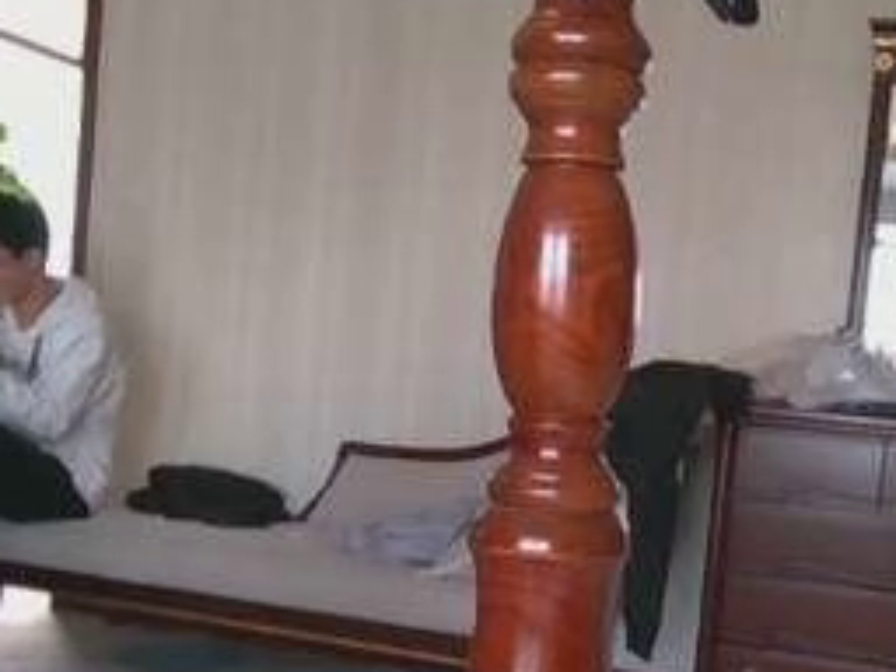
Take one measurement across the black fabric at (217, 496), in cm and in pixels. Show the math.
Physical size ≈ 40.6 cm
Edge pixels: (148, 484), (285, 509)
Size in pixels = √((285 - 148)² + (509 - 484)²) = 139 px
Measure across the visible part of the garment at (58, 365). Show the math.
Physical size ≈ 40.0 cm
Edge pixels: (19, 431), (96, 302)
Size in pixels = √((96 - 19)² + (431 - 302)²) = 150 px
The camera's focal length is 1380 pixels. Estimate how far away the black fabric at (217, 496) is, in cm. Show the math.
Distance = focal length · physical size / size in pixels = 1380 · 40.6 / 139 = 403.1 cm
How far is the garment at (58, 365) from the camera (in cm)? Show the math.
Distance = focal length · physical size / size in pixels = 1380 · 40.0 / 150 = 368.0 cm
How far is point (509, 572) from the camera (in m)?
0.747
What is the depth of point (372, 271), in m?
4.092
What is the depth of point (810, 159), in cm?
372.9
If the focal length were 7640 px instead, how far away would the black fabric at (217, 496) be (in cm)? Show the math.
Distance = focal length · physical size / size in pixels = 7640 · 40.6 / 139 = 2231.5 cm
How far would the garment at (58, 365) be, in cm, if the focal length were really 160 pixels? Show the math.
Distance = focal length · physical size / size in pixels = 160 · 40.0 / 150 = 42.7 cm
